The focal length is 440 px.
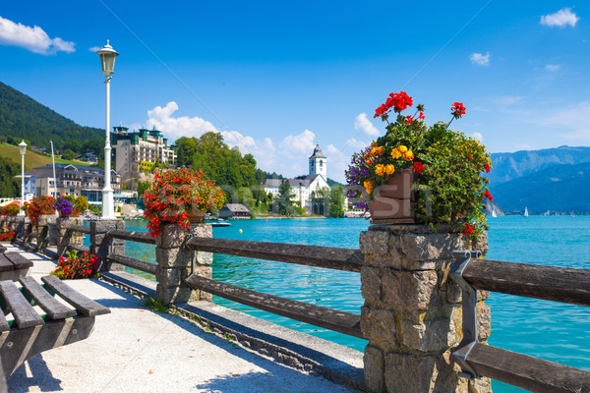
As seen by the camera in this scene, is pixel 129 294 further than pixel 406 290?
Yes

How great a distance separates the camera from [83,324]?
11.0 ft

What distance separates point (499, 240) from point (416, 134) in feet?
176

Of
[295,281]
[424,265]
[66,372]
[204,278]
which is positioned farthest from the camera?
[295,281]

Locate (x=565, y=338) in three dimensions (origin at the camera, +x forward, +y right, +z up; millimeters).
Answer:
(9992, 6135, -3218)

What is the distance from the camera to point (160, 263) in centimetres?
690

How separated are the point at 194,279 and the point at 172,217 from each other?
997 millimetres

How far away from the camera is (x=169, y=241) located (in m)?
6.72

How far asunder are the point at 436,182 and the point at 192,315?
4337 mm

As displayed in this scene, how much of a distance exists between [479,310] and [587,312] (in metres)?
12.2

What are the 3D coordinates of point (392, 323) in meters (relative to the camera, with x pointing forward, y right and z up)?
(3.34, 0.74, -0.96)

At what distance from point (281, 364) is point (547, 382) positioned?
249 centimetres

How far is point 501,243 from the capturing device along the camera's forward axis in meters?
46.7

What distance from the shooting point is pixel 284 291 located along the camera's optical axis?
14.0 metres

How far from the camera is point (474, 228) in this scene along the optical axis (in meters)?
3.38

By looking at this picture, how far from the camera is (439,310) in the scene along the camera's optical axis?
3.29 m

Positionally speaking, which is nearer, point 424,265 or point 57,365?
point 424,265

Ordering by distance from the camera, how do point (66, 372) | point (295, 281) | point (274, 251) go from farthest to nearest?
point (295, 281) → point (274, 251) → point (66, 372)

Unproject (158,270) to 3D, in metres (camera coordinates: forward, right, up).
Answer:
(7.05, -2.18, -1.19)

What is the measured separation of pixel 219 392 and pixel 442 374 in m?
1.81

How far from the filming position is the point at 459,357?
314 cm

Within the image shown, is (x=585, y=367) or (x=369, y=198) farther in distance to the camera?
(x=585, y=367)

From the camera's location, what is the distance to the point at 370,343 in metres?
3.58
